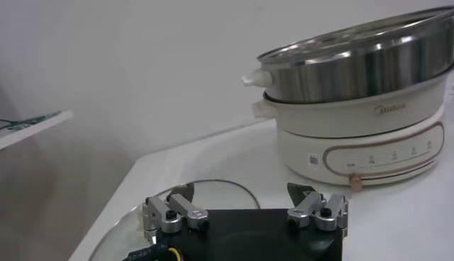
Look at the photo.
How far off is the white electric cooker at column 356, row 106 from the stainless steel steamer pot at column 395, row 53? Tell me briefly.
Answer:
Roughly 73 mm.
